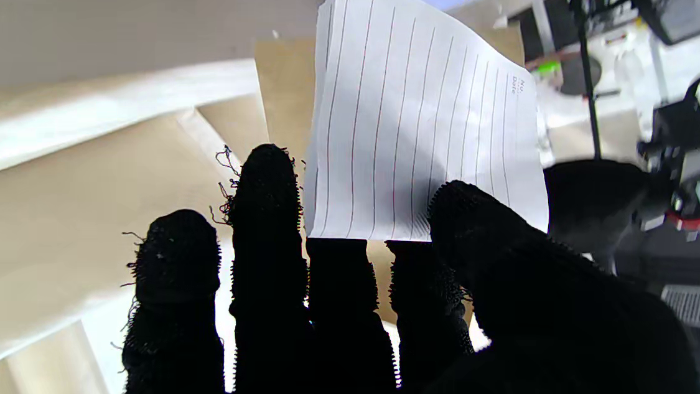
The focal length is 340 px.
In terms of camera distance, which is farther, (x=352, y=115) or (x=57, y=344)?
(x=57, y=344)

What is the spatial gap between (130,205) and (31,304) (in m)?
0.159

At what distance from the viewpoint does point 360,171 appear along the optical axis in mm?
99

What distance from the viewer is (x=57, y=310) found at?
0.424 meters

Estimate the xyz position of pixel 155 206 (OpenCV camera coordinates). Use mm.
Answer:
(-272, 13, 474)

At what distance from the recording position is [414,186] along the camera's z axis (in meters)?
0.106

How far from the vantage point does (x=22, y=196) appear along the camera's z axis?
42.1cm

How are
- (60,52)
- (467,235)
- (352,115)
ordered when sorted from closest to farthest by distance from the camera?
(467,235) → (352,115) → (60,52)

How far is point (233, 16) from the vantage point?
0.385 m

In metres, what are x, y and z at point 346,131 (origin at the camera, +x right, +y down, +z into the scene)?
(-0.001, -0.019, 0.098)

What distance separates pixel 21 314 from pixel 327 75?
534 millimetres

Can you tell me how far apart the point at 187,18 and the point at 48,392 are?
0.478 meters

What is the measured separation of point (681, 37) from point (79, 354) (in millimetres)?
2432

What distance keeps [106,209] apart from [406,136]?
0.489 m

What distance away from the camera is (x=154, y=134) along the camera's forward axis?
1.584ft

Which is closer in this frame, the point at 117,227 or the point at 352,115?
the point at 352,115

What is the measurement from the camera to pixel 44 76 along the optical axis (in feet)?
1.260

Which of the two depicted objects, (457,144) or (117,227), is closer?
(457,144)

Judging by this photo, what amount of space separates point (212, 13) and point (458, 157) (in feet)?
1.186

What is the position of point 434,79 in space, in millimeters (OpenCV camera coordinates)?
(27, -38, 109)

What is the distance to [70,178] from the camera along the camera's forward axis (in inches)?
17.34

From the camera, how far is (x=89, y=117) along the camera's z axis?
1.481 feet

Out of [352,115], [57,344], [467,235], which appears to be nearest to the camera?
[467,235]
